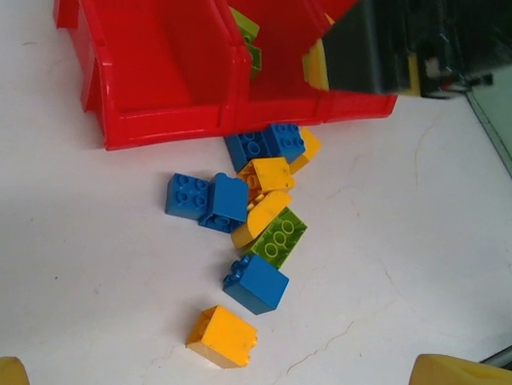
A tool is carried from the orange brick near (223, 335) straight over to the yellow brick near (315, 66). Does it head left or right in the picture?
right
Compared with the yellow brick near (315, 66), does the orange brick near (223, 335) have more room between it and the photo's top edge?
yes
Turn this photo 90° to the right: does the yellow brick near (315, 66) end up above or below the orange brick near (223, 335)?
below
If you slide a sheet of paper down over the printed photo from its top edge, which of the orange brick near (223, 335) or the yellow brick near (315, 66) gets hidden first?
the yellow brick
